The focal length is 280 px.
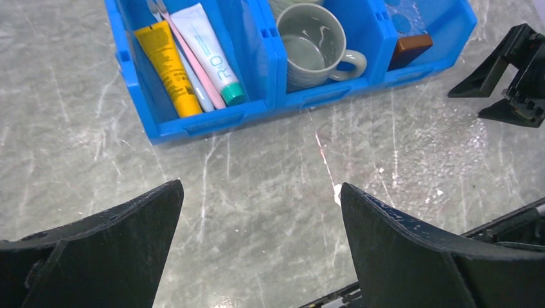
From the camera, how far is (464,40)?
0.397 m

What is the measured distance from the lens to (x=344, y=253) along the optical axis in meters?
0.382

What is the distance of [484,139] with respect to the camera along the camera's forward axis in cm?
48.6

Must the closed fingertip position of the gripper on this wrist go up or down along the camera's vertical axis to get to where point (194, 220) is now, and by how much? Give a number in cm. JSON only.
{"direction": "down", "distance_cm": 6.4}

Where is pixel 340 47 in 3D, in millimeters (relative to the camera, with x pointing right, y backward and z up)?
(86, -345, 135)

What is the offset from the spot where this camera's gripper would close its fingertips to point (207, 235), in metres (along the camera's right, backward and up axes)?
(-0.075, -0.197, -0.082)

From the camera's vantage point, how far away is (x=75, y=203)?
1.051 feet

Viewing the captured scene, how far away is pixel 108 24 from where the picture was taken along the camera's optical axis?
374mm

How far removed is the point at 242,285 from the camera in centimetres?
34.4

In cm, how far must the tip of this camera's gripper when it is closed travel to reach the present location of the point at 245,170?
22.8

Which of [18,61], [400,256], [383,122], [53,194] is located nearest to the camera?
[400,256]

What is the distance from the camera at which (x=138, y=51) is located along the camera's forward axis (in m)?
0.331

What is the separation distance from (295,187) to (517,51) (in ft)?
1.174

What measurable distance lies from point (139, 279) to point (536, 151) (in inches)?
26.73

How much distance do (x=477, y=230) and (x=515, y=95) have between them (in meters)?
0.213

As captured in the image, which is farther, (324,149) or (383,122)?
(383,122)

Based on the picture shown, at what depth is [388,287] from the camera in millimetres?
88

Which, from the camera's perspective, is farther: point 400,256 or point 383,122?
point 383,122

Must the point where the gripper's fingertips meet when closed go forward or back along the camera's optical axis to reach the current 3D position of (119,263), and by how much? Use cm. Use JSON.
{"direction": "back", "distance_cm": 6.1}

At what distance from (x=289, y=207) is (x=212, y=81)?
0.653 feet

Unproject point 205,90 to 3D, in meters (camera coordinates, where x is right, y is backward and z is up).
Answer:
(-0.088, -0.373, 0.088)

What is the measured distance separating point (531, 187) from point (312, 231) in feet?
1.387

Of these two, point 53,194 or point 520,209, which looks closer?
point 53,194

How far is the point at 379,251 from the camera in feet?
0.315

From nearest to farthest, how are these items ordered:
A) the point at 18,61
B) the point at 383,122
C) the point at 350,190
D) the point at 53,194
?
the point at 350,190 → the point at 53,194 → the point at 18,61 → the point at 383,122

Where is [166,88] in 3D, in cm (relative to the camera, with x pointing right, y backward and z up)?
(-13.5, -35.5, 8.6)

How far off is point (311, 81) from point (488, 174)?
36.8 centimetres
